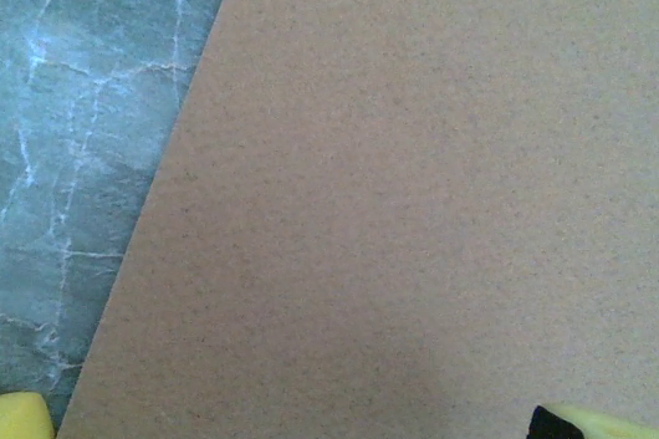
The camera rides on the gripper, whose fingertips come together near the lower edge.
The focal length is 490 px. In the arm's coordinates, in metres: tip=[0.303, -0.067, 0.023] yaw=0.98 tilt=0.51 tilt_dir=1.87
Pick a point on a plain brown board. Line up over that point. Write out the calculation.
Plain brown board: pixel (408, 236)
Where the gripper would land: (271, 410)
Gap right in the picture: about 0.032 m
Gap up in the picture: about 0.036 m
Picture right, in the arm's axes = (cos(yaw), sin(yaw)) = (cos(0.98), sin(0.98)) = (0.557, 0.830)
Picture up, in the arm's axes = (-sin(yaw), cos(yaw)) = (-0.830, 0.557)
Move = gap right * picture right + gap up * picture up = 0.032 * (0.557, 0.830) + 0.036 * (-0.830, 0.557) = (-0.012, 0.047) m
Target = tip + move = (0.303, -0.067) + (-0.012, 0.047) = (0.291, -0.020) m
Distance to move = sqrt((-0.012)^2 + 0.047^2) = 0.049 m
Lined up to begin with (within 0.02 m)? 0.049 >= 0.02, so no
